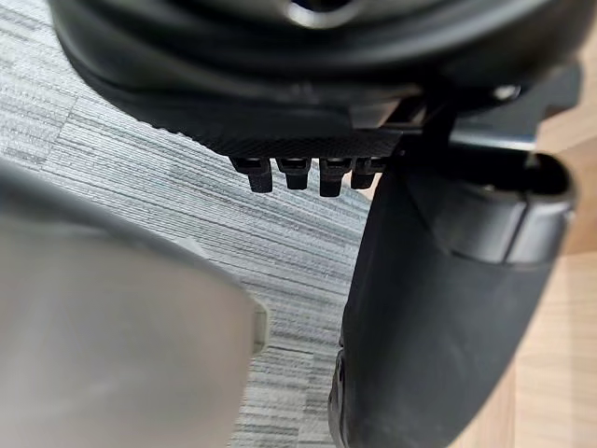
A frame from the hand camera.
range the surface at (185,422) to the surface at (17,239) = 0.10 meters
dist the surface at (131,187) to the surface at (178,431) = 0.42 meters
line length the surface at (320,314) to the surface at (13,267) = 0.48 meters
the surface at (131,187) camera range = 0.44 meters
